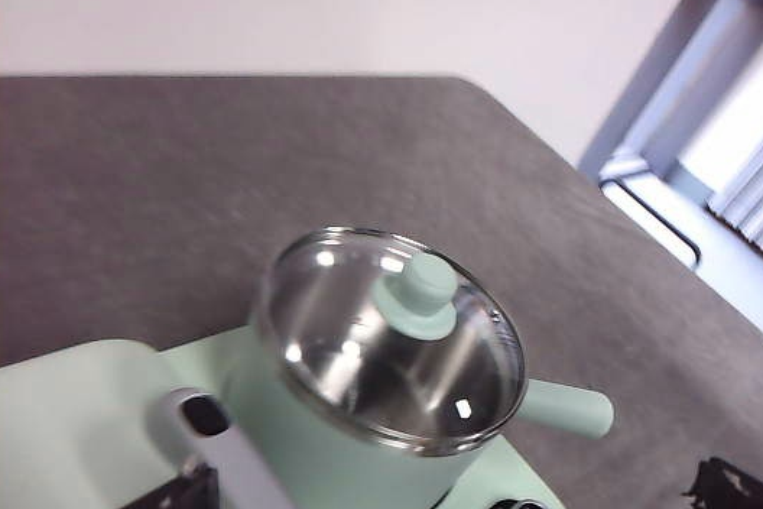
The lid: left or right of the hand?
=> Left
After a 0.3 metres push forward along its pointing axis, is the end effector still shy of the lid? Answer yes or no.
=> No
